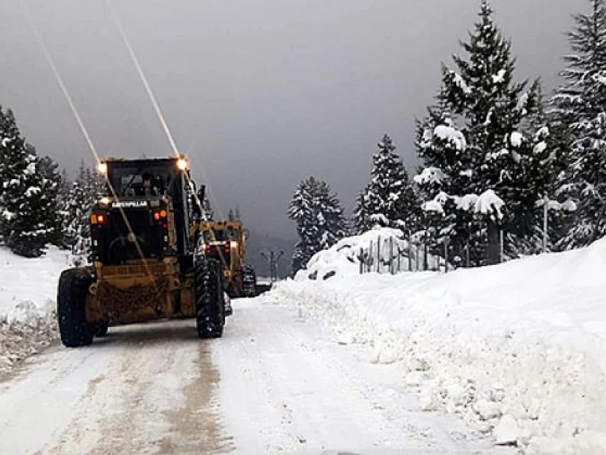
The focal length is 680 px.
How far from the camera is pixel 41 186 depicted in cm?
3790

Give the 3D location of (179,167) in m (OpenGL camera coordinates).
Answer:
(-2.54, 1.23, -14.16)

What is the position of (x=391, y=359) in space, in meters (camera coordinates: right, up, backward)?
(1.26, -1.89, -9.79)

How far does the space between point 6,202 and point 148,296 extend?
26025 millimetres

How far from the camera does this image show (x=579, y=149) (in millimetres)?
35085

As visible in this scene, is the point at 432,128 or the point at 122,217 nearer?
the point at 122,217

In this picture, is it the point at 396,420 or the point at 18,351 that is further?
the point at 18,351

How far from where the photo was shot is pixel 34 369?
10.4 metres

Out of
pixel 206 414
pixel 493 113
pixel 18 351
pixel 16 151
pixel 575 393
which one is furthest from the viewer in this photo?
pixel 16 151

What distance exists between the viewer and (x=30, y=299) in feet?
56.5

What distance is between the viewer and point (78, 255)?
40597mm

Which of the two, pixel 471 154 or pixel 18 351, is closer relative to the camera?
pixel 18 351

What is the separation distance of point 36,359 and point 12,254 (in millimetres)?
26381

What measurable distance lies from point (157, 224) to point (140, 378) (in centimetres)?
434

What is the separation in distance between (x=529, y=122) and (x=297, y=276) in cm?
1678

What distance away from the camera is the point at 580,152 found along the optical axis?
1381 inches

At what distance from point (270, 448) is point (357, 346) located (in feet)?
19.0

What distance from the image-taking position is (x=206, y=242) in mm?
31709

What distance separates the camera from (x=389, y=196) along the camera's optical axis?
5487 cm

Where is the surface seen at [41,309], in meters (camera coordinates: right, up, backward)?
(-5.90, -1.83, -15.56)

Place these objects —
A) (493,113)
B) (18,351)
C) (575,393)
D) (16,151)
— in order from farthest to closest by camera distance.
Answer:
(16,151)
(493,113)
(18,351)
(575,393)

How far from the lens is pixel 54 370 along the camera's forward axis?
405 inches

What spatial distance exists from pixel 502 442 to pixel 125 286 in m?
8.62
